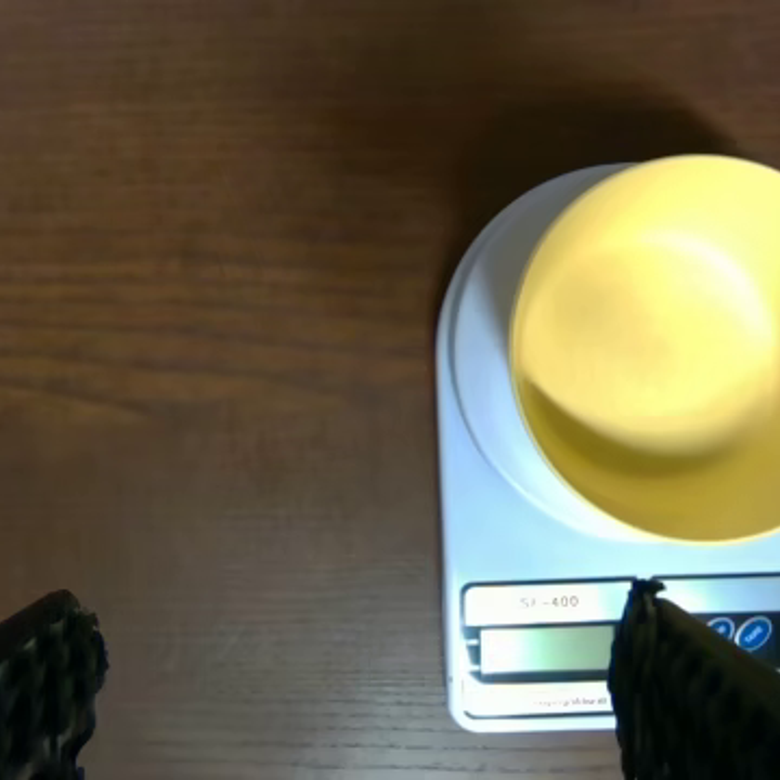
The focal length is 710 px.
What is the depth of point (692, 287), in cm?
25.7
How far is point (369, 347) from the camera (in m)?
0.300
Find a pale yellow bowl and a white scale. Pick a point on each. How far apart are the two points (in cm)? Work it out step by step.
Pale yellow bowl: at (705, 328), depth ≈ 25.7 cm
White scale: at (544, 560), depth ≈ 27.1 cm
Gap across the image ≈ 10.4 cm
Depth gap = 27.1 − 25.7 = 1.4 cm
Total distance = √(gap across the image² + depth gap²) = √(10.4² + 1.4²) = 10.5 cm
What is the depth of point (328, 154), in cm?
30.4
